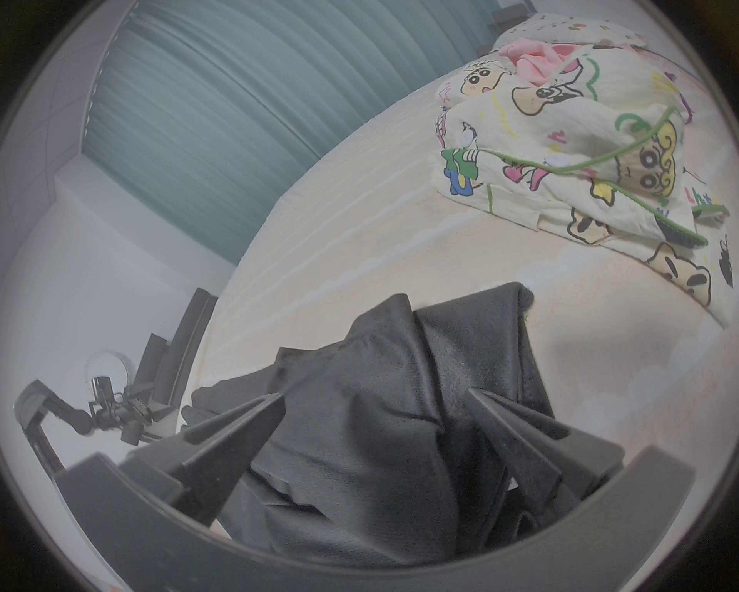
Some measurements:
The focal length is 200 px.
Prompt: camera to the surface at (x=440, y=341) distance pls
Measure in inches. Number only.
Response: 4.0

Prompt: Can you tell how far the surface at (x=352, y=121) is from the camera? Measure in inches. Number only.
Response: 41.7

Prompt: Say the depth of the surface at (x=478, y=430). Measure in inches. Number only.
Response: 2.9

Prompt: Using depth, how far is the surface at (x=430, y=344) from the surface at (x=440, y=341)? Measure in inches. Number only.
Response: 0.2

